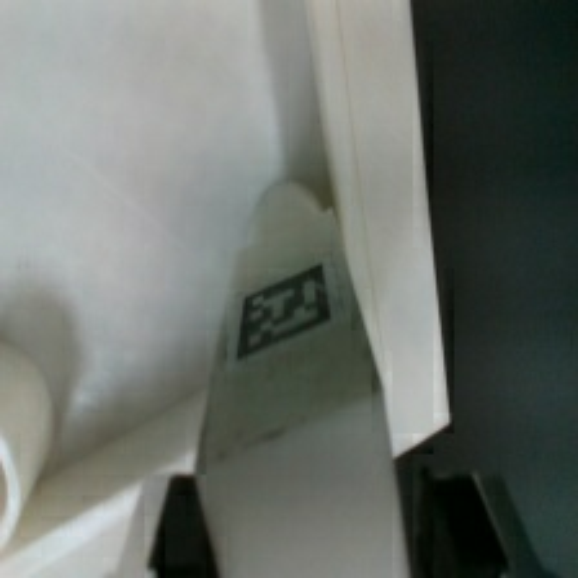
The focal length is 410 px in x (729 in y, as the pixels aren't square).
<question>Find the depth of the panel at (130, 181).</question>
<answer>About 5.7 in</answer>
<question>From the camera's viewpoint, is the leg at (290, 362) closer in than the surface at (434, 140)? Answer yes or no.</question>
<answer>Yes</answer>
<question>Estimate the camera's range to the surface at (349, 251).</question>
<answer>About 5.1 in</answer>
<question>depth from camera for the surface at (390, 321)</question>
<answer>About 5.3 in</answer>
